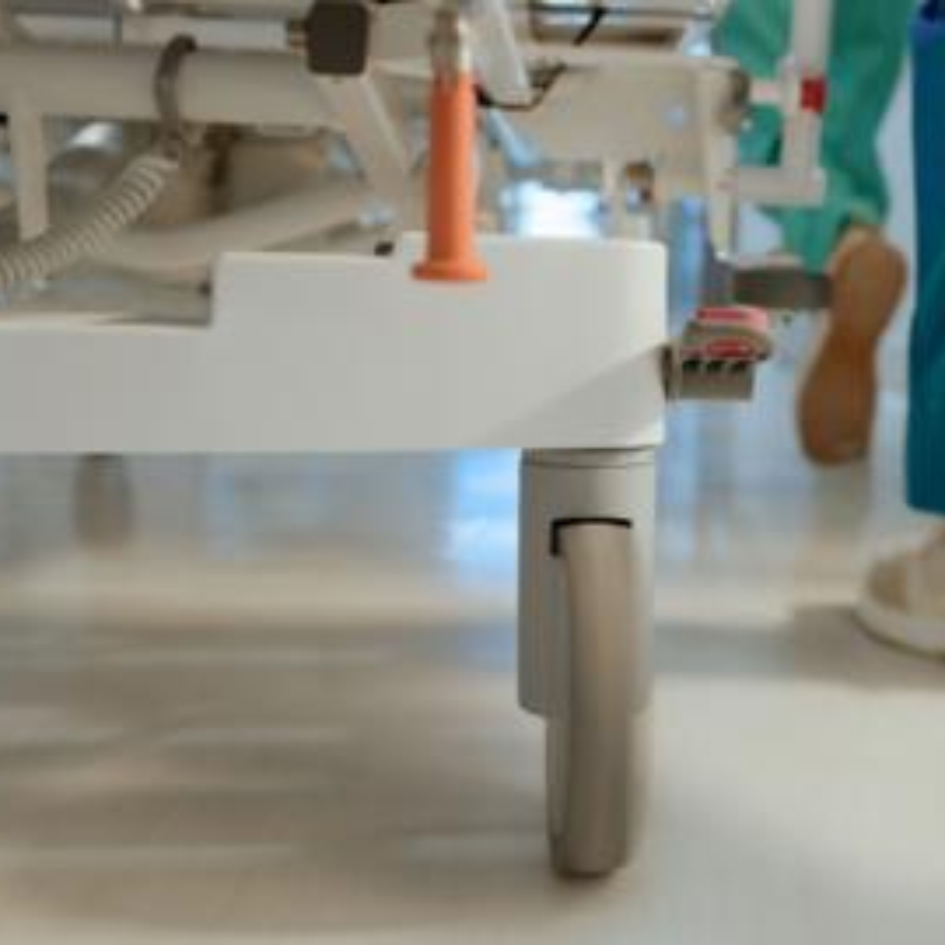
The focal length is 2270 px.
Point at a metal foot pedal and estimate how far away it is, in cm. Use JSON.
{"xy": [719, 355], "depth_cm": 116.7}
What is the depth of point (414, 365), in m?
1.14
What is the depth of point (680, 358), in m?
1.17
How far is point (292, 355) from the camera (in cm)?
112.4
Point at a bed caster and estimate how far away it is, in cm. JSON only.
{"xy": [589, 645], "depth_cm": 117.4}
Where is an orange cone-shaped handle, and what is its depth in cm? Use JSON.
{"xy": [453, 183], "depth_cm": 101.7}
